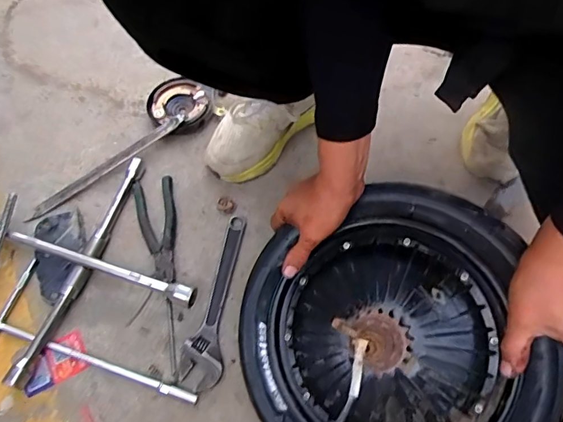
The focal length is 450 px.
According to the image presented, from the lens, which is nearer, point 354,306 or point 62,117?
point 354,306

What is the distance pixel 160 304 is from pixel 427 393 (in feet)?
1.174

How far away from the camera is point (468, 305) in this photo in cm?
47.3

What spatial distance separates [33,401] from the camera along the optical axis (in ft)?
1.840

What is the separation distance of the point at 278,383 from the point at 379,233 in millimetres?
211

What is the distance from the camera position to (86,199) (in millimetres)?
683

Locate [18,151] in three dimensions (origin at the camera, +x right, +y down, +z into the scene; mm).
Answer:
(-425, -97, 710)

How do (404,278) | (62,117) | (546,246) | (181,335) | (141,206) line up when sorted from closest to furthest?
(546,246)
(404,278)
(181,335)
(141,206)
(62,117)

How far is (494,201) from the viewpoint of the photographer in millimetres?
720

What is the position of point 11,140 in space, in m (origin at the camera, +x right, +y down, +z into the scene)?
(-0.441, -0.115, 0.714)

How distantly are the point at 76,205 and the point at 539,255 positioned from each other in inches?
23.82

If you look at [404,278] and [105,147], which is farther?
[105,147]

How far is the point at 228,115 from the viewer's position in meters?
0.697

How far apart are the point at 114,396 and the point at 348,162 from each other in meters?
0.416

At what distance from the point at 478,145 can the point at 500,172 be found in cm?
5.3

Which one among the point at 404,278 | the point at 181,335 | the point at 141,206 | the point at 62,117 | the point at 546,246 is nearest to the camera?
the point at 546,246

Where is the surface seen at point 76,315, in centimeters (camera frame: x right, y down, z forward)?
(-28.1, 14.3, 60.8)

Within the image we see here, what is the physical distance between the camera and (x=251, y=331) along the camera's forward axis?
1.808ft

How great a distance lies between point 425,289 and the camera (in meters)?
0.481

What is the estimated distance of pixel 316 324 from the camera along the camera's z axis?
1.698ft

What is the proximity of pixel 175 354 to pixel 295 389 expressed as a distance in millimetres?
168

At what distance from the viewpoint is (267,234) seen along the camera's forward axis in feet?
2.205

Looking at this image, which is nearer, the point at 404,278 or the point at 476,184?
the point at 404,278
